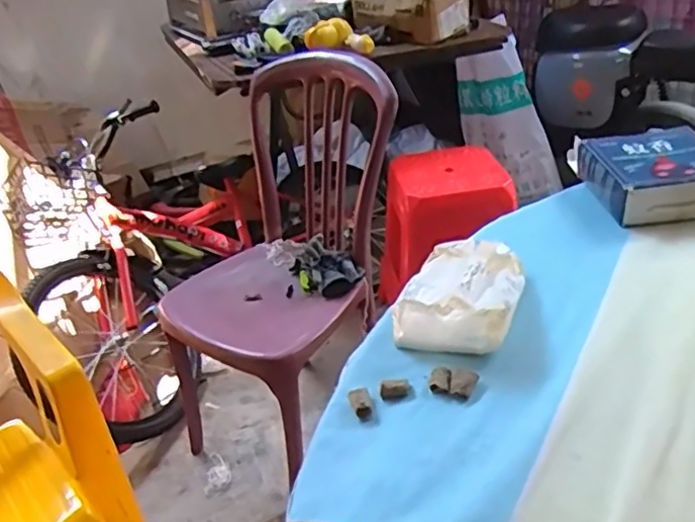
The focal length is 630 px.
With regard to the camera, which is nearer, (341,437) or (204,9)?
(341,437)

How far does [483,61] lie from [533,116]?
277mm

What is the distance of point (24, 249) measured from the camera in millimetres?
1883

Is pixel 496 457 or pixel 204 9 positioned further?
pixel 204 9

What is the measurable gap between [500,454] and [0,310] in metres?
0.982

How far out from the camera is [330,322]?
1.289 meters

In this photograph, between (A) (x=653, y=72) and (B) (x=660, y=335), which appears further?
(A) (x=653, y=72)

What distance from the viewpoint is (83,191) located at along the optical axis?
1.852 metres

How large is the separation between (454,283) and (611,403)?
6.69 inches

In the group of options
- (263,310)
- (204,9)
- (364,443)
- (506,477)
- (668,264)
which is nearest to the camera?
(506,477)

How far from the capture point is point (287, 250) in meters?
1.563

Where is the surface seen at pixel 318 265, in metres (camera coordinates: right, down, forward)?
(-0.063, 0.010, 1.396)

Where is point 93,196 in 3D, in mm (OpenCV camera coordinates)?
(-739, -187, 1877)

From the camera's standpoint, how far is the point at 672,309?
1.864ft

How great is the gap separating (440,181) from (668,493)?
1315 mm

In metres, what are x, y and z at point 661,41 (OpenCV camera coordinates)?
(1.094, -0.763, 2.133)

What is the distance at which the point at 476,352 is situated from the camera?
21.23 inches

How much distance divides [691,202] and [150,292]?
5.152 ft

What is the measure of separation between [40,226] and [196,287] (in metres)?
0.638

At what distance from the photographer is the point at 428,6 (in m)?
1.759

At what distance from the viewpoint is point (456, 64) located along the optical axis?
2.224 metres

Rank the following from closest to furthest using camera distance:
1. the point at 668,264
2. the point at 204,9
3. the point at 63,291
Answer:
the point at 668,264, the point at 63,291, the point at 204,9

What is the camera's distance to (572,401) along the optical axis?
48.3 cm
